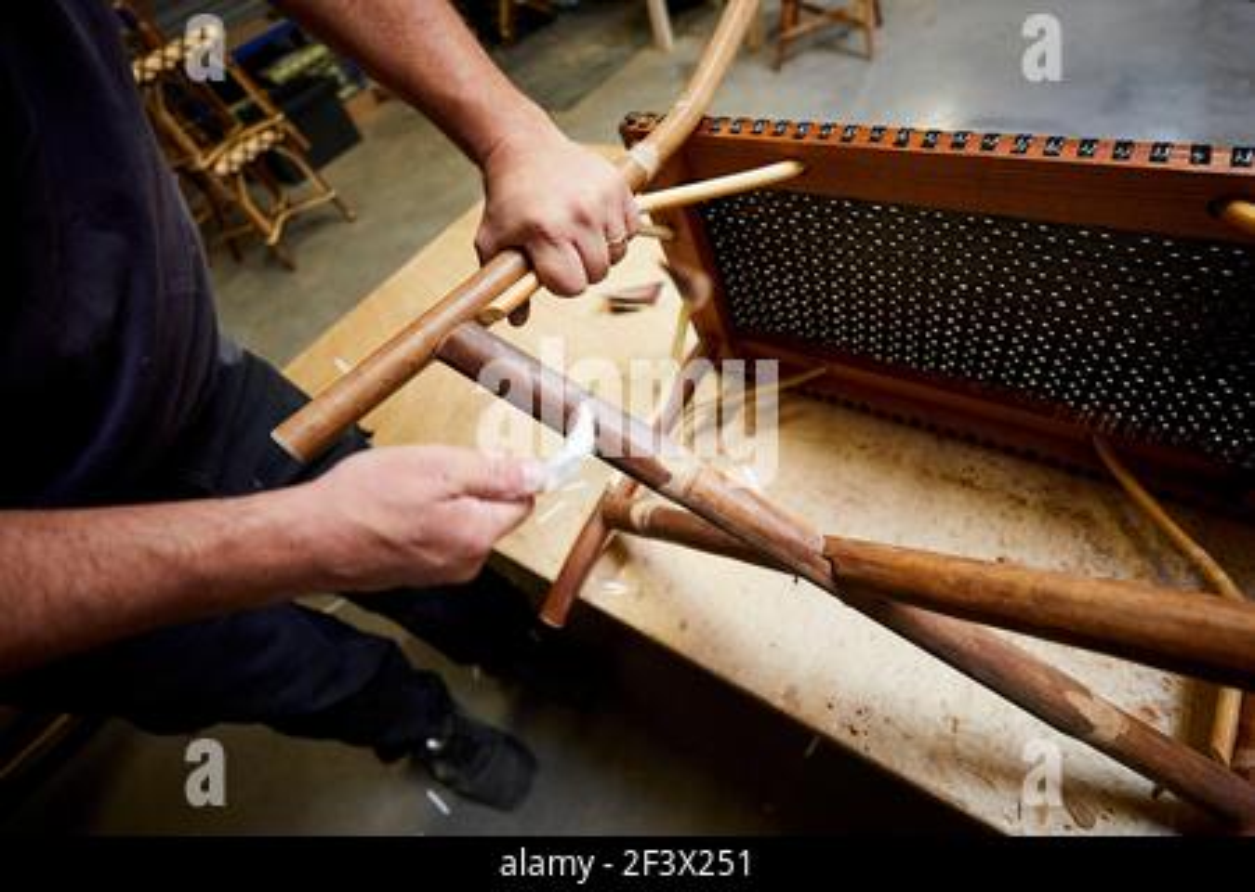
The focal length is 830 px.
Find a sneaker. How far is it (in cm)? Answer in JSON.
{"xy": [481, 762], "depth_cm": 108.7}
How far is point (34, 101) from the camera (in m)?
0.601
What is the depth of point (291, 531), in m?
0.489
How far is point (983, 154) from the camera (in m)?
0.580
